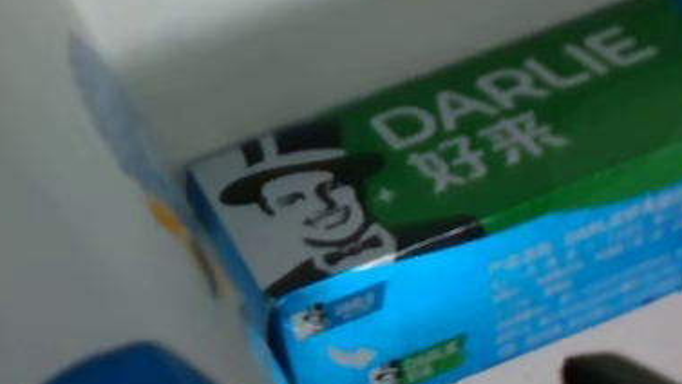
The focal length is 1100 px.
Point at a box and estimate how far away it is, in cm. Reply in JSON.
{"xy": [462, 218], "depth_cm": 21.9}
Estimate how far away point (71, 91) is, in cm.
17.1
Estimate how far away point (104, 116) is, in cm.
17.1
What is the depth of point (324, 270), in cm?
21.4
